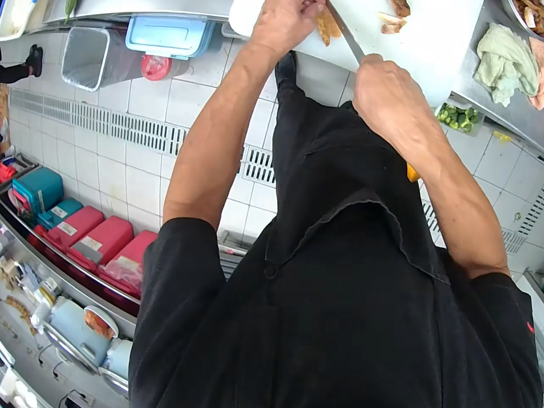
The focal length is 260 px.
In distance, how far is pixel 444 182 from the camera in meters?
0.230

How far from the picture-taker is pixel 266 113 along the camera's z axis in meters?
1.268

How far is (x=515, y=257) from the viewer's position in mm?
1468

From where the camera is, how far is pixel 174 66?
1.057 meters

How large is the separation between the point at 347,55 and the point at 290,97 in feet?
1.913

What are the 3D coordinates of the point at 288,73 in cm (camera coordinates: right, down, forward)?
(6.0, -60.2, 109.8)

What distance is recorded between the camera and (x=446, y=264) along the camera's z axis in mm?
279

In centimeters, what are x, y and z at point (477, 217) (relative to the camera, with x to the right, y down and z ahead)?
(23.1, 1.9, 22.9)

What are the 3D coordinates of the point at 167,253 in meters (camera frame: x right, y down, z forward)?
(-0.111, 0.052, 0.255)

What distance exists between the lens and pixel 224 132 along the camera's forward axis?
304 millimetres

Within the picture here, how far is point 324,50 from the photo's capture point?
34.8cm

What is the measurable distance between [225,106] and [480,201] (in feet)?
1.071

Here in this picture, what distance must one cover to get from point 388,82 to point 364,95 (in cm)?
3.2

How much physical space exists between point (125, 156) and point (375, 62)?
67.92 inches

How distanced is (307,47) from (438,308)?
0.391m

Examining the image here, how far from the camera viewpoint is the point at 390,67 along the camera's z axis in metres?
0.241

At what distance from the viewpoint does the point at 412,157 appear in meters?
0.237

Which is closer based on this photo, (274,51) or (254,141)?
(274,51)

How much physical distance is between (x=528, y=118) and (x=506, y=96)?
0.111m
